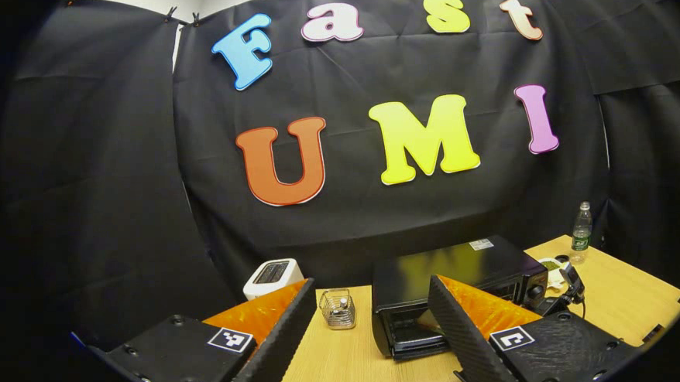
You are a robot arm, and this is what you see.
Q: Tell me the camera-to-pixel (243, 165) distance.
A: roughly 743 millimetres
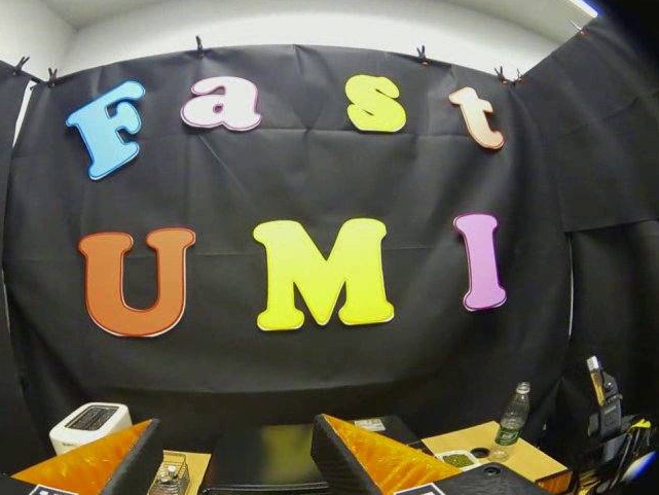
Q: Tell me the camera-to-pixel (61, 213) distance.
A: roughly 612 millimetres
